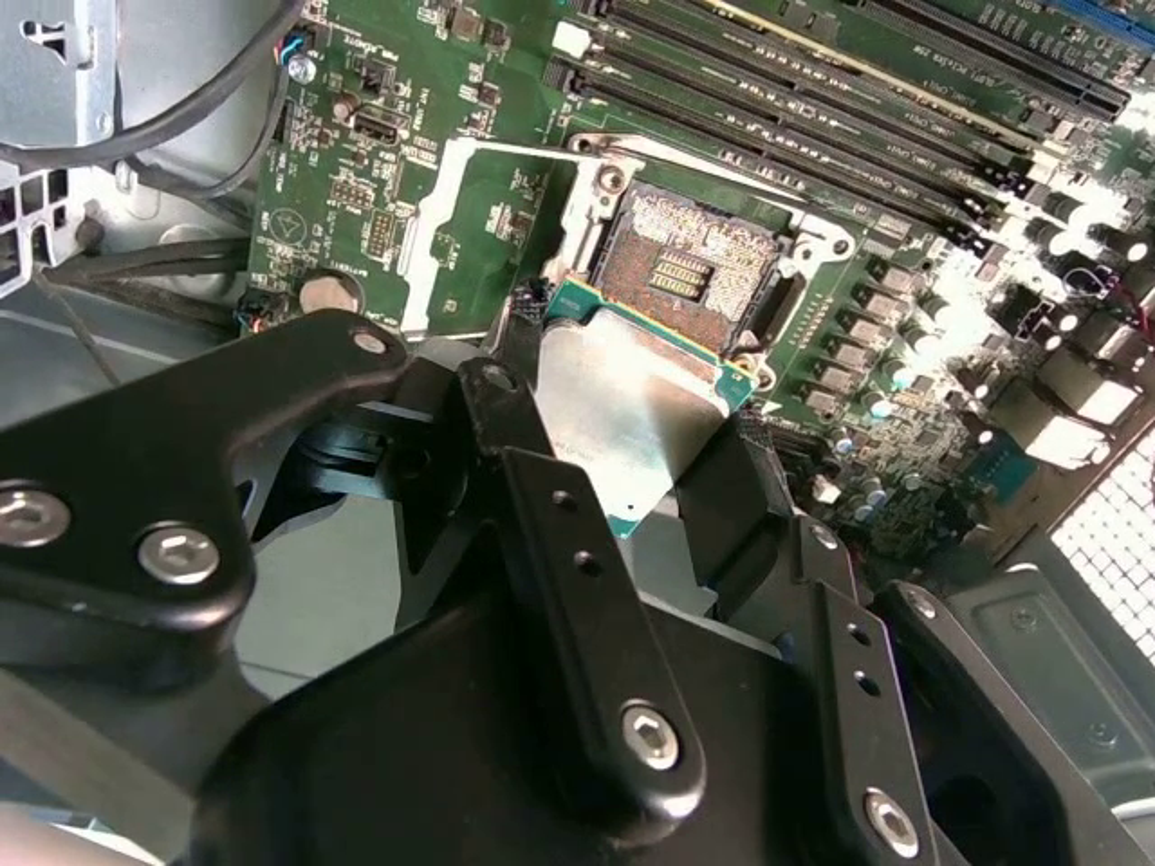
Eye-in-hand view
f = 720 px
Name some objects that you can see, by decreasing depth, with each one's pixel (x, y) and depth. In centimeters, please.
- black cable: [143, 294], 26.8 cm
- black cable: [231, 264], 25.9 cm
- black cable: [157, 177], 24.6 cm
- green computer motherboard: [915, 228], 23.9 cm
- black RAM slot: [906, 183], 23.0 cm
- black RAM slot: [1065, 87], 21.2 cm
- black RAM slot: [585, 83], 21.2 cm
- black cable: [203, 101], 17.1 cm

